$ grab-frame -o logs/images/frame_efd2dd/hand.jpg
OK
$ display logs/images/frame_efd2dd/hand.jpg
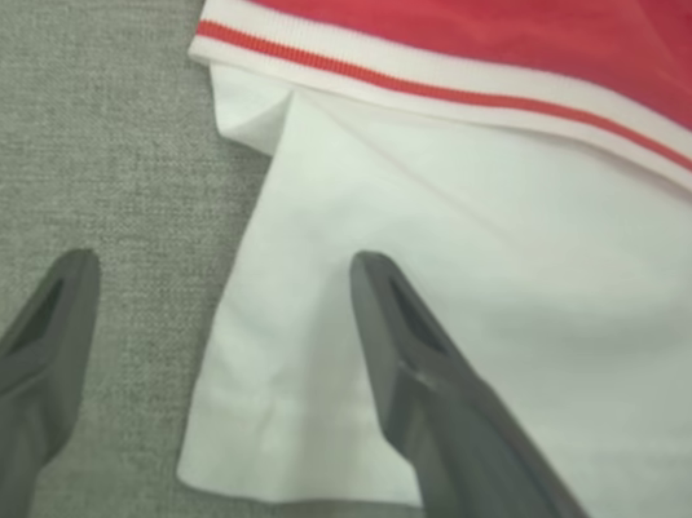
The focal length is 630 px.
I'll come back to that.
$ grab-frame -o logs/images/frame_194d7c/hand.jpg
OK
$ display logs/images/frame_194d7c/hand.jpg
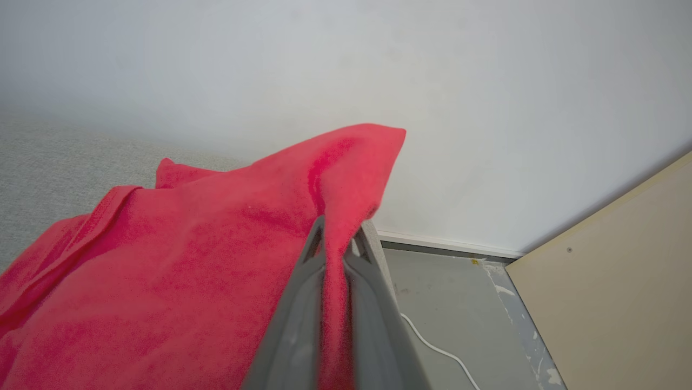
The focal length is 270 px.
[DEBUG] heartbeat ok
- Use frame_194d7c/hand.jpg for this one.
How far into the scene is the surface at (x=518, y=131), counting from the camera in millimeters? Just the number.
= 459
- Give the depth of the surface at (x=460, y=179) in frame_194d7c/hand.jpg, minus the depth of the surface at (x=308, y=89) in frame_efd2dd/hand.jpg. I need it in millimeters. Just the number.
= 386
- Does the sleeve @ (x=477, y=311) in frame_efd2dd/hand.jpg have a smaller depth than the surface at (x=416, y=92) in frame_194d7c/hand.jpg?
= Yes.
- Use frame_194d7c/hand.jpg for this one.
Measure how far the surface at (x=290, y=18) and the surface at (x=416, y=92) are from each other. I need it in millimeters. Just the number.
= 191
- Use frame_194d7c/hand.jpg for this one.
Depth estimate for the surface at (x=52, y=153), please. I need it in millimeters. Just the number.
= 213
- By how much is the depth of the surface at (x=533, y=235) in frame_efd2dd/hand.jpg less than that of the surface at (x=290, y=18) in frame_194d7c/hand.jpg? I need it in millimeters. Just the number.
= 166
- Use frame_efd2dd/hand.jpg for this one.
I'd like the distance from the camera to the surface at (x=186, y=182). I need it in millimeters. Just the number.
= 128
